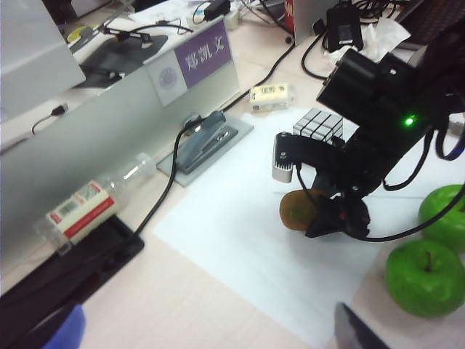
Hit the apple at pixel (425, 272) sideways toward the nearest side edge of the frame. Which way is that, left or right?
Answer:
right
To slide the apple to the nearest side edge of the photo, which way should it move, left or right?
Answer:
right
